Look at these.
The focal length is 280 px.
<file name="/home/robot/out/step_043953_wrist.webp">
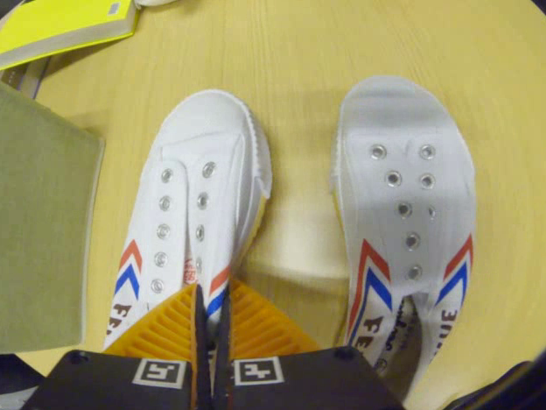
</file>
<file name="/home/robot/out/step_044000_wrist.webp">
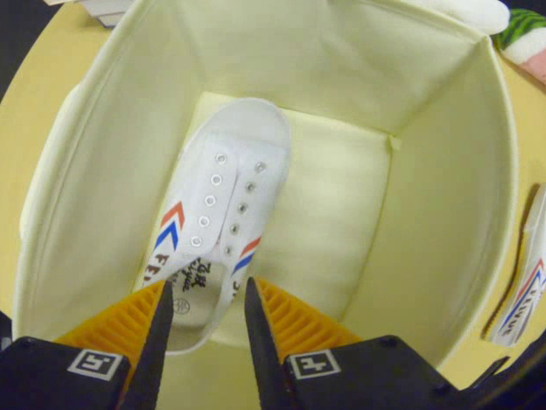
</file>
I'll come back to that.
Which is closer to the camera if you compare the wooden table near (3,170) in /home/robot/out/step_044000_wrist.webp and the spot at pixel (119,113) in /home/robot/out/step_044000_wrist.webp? I'd say the spot at pixel (119,113) in /home/robot/out/step_044000_wrist.webp.
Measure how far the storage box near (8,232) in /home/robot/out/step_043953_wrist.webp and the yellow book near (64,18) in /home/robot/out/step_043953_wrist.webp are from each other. I'd say 33.3 cm.
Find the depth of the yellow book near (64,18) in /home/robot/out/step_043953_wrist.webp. Its depth is about 21.4 cm.
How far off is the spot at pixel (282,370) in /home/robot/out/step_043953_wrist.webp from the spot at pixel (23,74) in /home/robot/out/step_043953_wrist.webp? Close to 52.0 cm.
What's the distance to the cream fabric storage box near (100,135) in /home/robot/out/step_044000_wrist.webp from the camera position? Close to 10.7 cm.
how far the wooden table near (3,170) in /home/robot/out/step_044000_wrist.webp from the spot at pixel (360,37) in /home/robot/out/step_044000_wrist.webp ~36.2 cm
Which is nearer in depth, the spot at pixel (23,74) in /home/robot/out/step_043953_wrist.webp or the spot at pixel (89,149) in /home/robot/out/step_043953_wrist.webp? The spot at pixel (89,149) in /home/robot/out/step_043953_wrist.webp is nearer the lens.
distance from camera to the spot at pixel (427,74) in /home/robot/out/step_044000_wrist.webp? I'd say 14.6 cm.
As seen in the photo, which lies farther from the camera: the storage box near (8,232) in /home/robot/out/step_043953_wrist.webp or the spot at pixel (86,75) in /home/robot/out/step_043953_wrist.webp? That would be the spot at pixel (86,75) in /home/robot/out/step_043953_wrist.webp.
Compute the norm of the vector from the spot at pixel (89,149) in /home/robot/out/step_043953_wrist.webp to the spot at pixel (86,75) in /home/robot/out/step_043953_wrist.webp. Looks like 13.9 cm.
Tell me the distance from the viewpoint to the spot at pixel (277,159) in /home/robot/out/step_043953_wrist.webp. It's roughly 20.9 cm from the lens.
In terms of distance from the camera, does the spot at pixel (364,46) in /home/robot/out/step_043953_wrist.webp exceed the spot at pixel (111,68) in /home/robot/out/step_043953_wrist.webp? No
